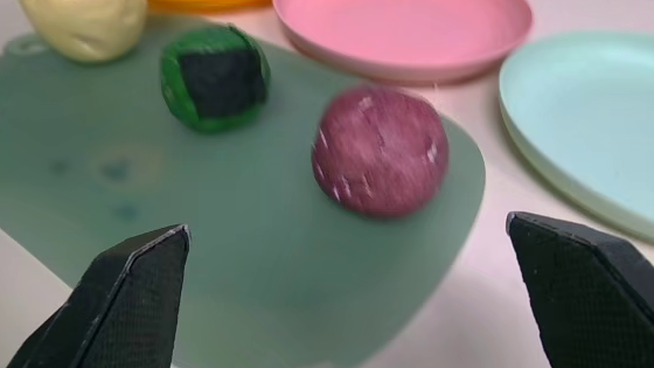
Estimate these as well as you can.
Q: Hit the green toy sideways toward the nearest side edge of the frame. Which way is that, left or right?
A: left
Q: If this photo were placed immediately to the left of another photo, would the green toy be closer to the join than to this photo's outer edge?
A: no
